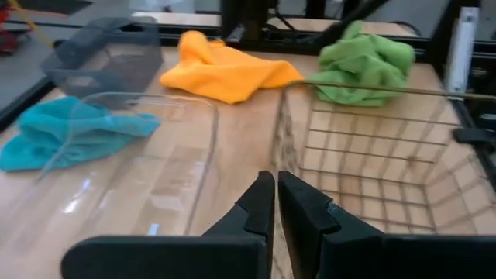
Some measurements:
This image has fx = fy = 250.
Which way along the image's horizontal axis does the orange towel near (218, 73) need to go to meet the teal towel near (102, 131)? Reply with left or right.
=> left
Which horizontal direction in the frame should the gripper slide to get away from the green towel near (367, 60)?
=> left
In the image, is the teal towel near (102, 131) up or down from the orange towel near (218, 73)?
=> down
To be placed on the green towel near (367, 60), does the teal towel near (102, 131) have to go down or up in the frame?
=> up
